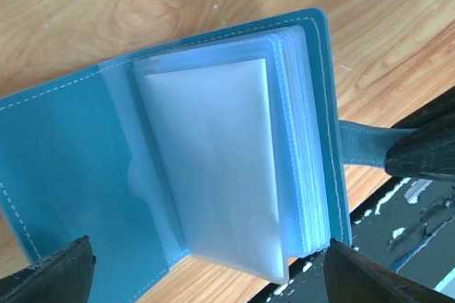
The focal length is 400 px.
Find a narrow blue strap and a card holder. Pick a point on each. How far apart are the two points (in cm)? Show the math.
Narrow blue strap: pixel (367, 141), depth ≈ 14.9 cm
Card holder: pixel (76, 151), depth ≈ 15.9 cm
Offset in the image plane ≈ 11.2 cm
Depth offset = 15.9 - 14.9 = 1.0 cm
Distance = √(offset in the image plane² + depth offset²) = √(11.2² + 1.0²) = 11.2 cm
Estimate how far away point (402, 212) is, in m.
0.29
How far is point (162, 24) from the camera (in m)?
0.17
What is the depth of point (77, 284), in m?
0.13
